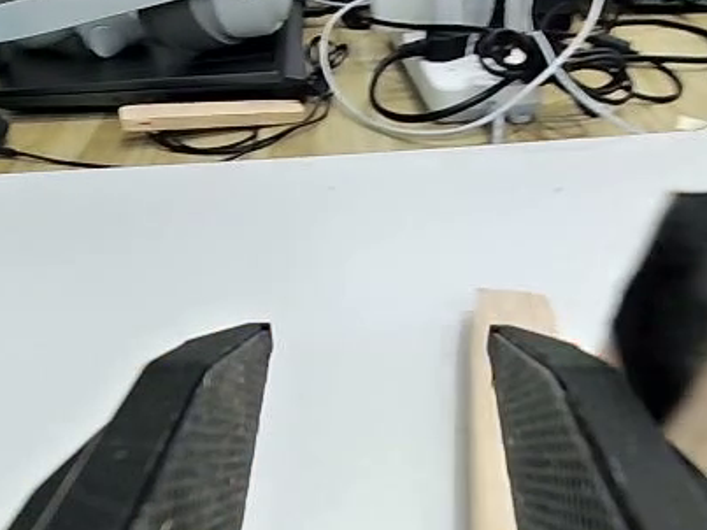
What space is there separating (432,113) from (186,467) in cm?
41.5

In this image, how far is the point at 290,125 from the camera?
46.0cm

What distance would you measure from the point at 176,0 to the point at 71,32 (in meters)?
0.117

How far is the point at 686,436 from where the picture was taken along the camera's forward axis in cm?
7.1

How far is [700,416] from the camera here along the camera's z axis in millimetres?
71

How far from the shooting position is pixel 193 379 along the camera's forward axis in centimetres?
7.1

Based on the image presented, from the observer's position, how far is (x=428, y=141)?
0.435 meters

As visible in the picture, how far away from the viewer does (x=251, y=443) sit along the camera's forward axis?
89 mm

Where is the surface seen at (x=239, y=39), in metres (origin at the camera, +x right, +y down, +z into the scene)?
(-0.097, -0.191, 0.490)

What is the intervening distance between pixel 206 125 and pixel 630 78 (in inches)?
15.45

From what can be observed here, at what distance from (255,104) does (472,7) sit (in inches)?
7.83

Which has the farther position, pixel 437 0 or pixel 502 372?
pixel 437 0

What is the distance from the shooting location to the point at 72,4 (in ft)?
1.506

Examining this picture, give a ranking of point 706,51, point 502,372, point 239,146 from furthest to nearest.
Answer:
point 706,51
point 239,146
point 502,372

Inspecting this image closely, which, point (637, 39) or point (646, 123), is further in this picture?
point (637, 39)

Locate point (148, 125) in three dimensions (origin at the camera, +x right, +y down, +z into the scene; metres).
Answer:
(-0.163, -0.109, 0.451)

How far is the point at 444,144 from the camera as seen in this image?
42.7 centimetres

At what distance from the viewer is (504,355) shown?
89mm

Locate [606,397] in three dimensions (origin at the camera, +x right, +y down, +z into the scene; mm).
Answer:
(32, 17, 65)

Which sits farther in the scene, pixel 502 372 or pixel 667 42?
pixel 667 42

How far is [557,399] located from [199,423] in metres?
0.046

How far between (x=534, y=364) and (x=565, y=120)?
0.423 meters

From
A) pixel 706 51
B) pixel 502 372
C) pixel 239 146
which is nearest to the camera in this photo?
pixel 502 372
